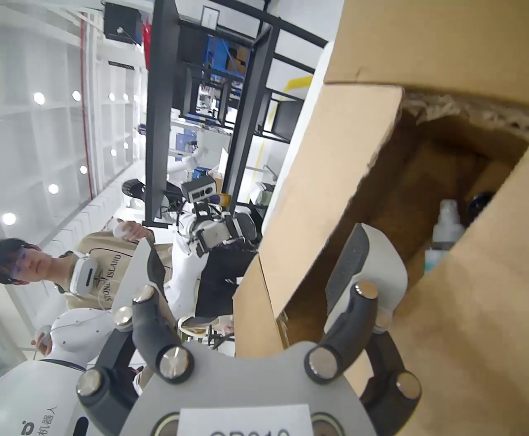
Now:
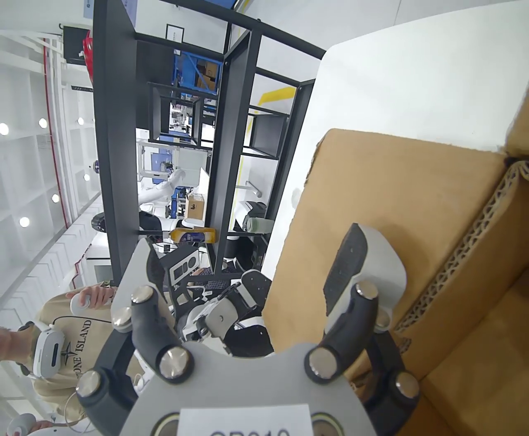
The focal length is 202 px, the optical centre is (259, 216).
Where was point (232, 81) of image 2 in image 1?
[254, 66]
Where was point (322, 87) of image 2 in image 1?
[322, 74]
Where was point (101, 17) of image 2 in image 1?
[160, 9]
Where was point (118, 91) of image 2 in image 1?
[165, 67]
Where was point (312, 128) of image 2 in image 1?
[311, 106]
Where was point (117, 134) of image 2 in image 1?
[160, 101]
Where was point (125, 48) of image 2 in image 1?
[172, 33]
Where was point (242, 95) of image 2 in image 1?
[260, 77]
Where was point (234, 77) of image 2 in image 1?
[256, 62]
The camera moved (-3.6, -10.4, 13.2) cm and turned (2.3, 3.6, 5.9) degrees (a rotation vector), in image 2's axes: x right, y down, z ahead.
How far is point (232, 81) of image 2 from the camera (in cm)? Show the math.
In image 1: (254, 66)
Lens distortion: too large to triangulate
Estimated depth ≈ 58.8 cm
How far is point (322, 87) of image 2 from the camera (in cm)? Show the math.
In image 1: (322, 74)
Lens distortion: too large to triangulate
Estimated depth ≈ 39.9 cm
